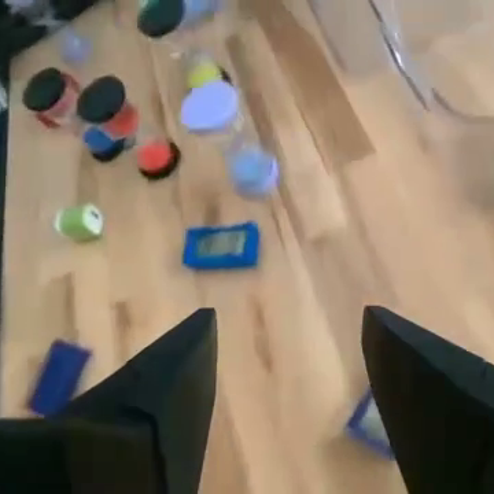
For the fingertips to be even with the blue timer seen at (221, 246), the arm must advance 25.2 centimetres.
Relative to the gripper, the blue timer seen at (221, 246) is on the left.
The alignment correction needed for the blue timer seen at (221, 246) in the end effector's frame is 4.0 centimetres left and 7.5 centimetres down.
